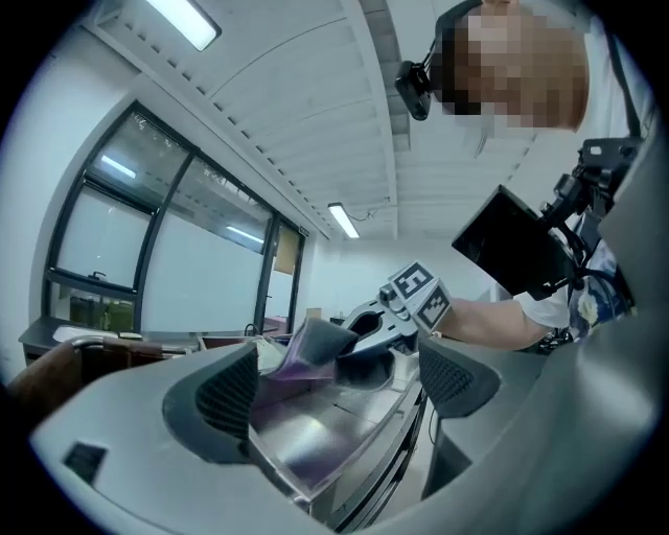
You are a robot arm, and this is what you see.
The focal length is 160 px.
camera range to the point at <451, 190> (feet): 6.4
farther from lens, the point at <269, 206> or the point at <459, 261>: point at <459, 261>
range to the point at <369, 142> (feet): 4.8
